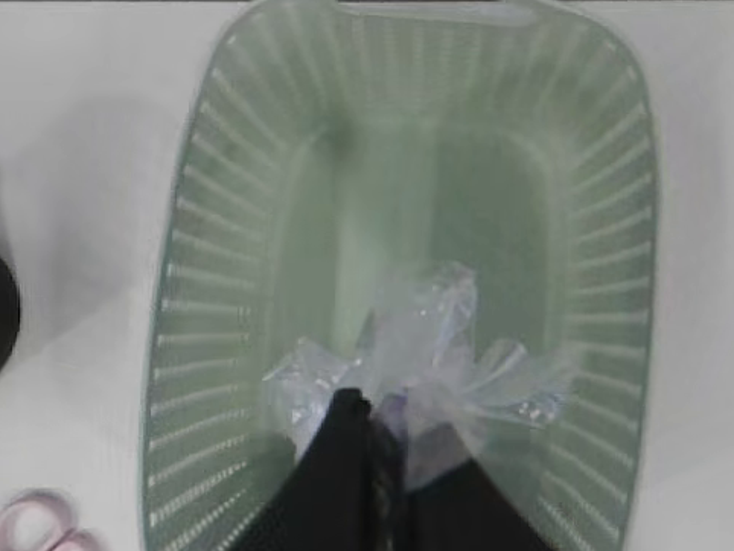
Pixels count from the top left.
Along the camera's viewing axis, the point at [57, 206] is 13.4 inches out.
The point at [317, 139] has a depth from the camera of 12.8 inches.
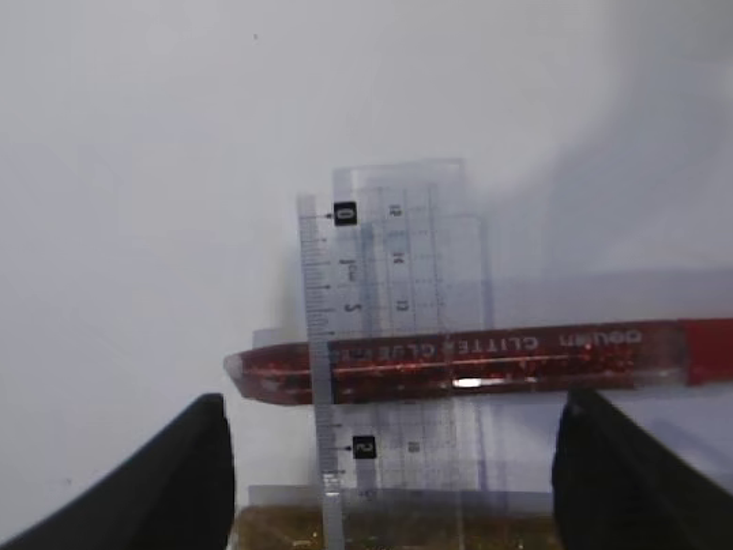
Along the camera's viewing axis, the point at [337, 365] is 5.8 inches out.
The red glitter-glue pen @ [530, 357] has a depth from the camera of 5.5 inches.
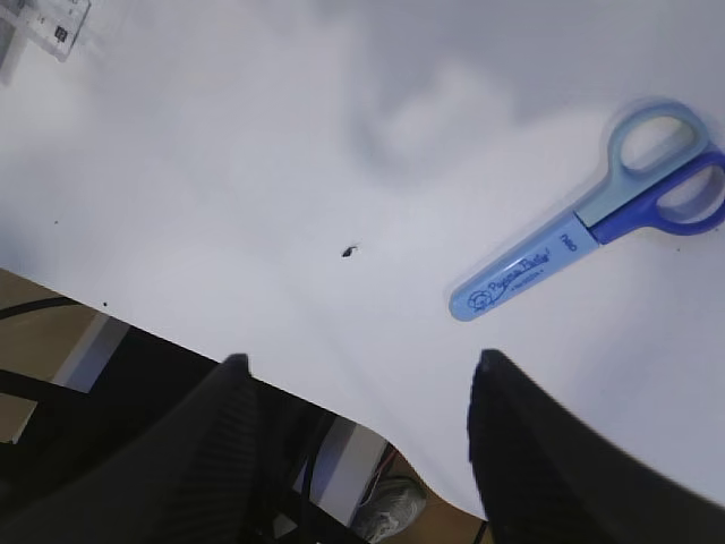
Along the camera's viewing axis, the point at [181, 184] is 10.3 inches out.
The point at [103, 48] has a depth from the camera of 9.7 inches.
